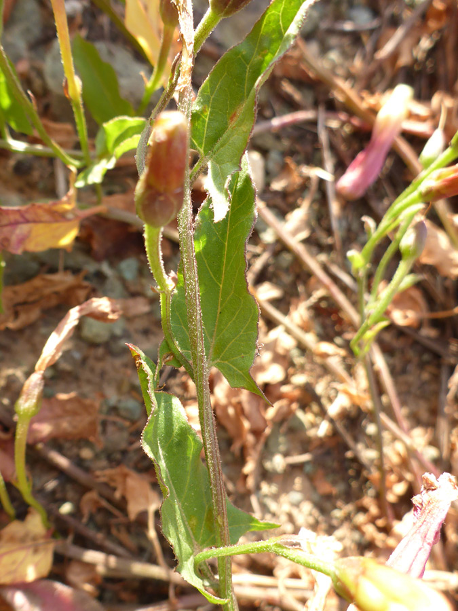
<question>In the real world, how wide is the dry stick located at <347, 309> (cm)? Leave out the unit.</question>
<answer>0.3</answer>
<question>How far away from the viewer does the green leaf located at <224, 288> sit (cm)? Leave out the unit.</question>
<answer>13.1</answer>
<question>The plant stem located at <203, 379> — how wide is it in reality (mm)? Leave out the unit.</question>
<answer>2</answer>
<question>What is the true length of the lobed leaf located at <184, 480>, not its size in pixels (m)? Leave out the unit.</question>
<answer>0.046</answer>
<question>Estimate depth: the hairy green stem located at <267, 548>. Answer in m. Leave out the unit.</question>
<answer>0.114</answer>
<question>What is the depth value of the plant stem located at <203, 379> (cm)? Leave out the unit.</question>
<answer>12.7</answer>
